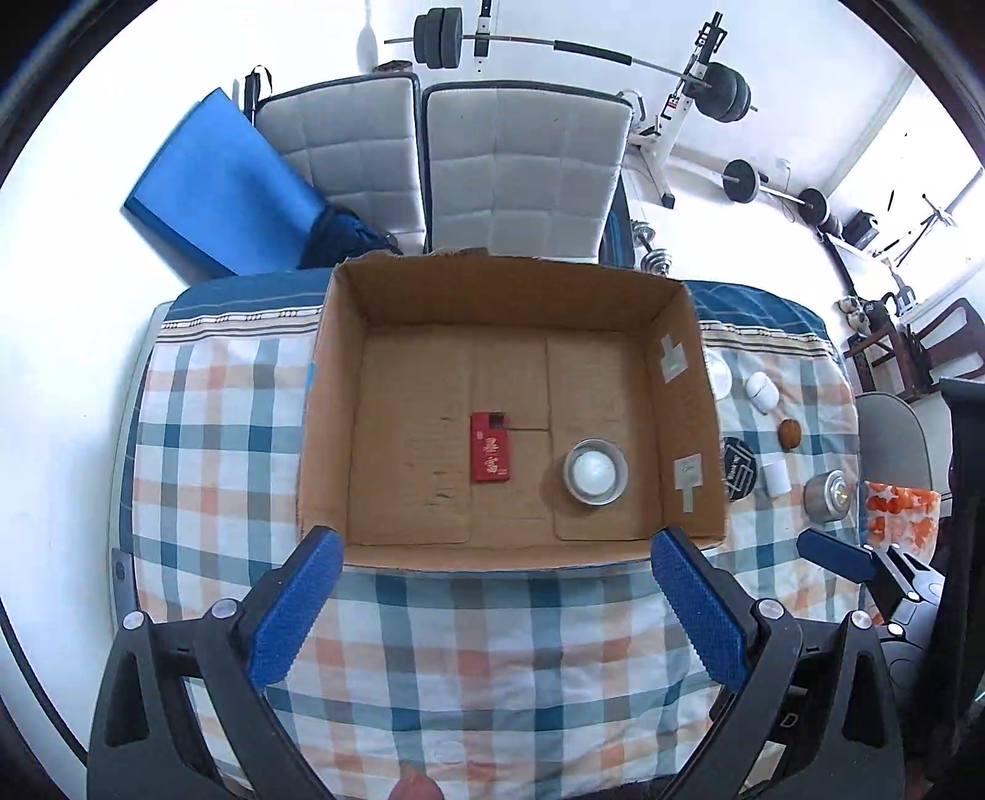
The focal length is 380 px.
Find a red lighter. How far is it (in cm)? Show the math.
Location: (490, 442)
Endpoints: (488, 412), (490, 480)
Apparent size = sqrt((490 - 488)**2 + (480 - 412)**2) = 68 px
True size ~ 6.9 cm
Depth = focal length * true size / apparent size = 380 * 6.9 / 68 = 38.6 cm
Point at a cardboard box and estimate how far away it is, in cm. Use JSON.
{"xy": [583, 351], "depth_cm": 42.0}
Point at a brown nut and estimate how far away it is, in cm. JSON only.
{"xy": [788, 431], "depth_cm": 39.8}
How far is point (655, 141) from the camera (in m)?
1.573
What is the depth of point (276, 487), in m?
0.348
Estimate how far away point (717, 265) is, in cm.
148.1
